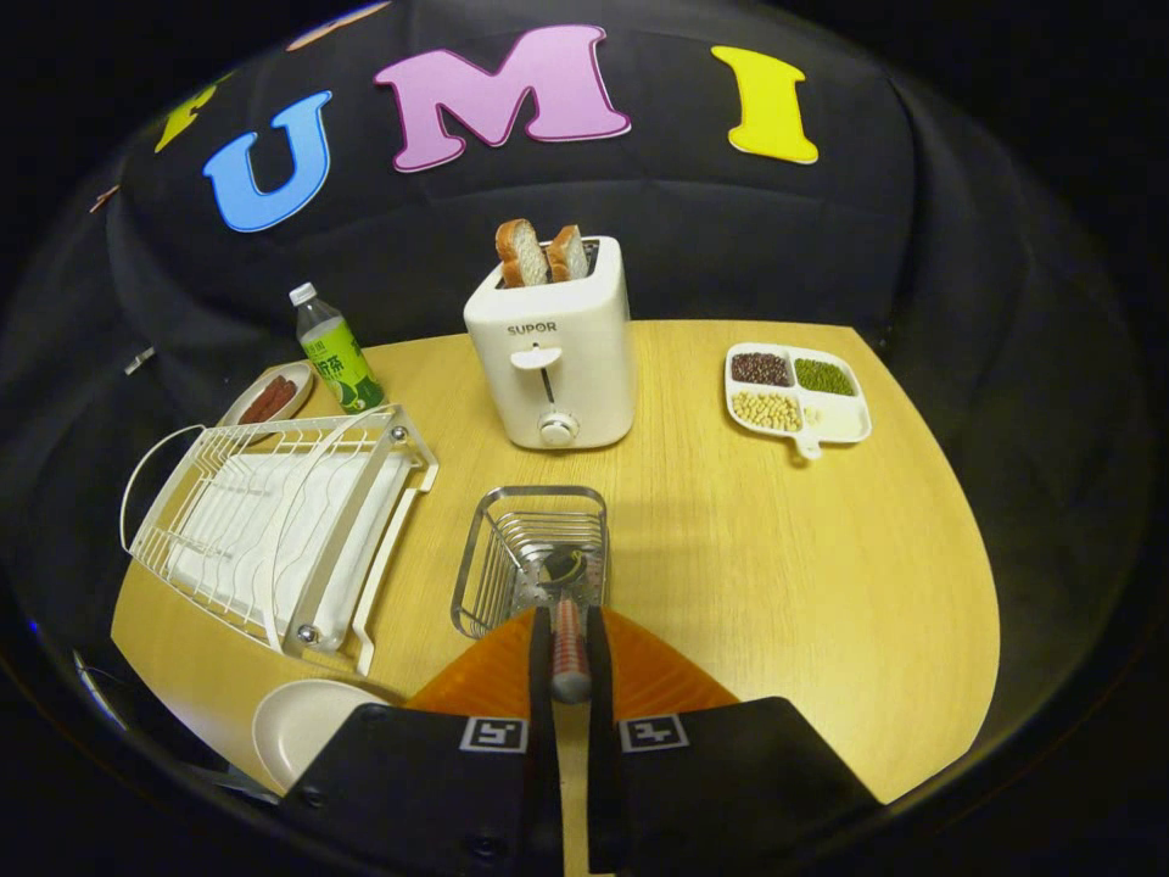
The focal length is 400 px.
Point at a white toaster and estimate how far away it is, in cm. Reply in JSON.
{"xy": [548, 330], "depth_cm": 26.9}
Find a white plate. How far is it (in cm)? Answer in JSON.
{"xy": [295, 369], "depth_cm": 58.7}
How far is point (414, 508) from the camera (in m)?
0.350
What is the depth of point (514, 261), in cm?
30.3
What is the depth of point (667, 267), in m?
0.556
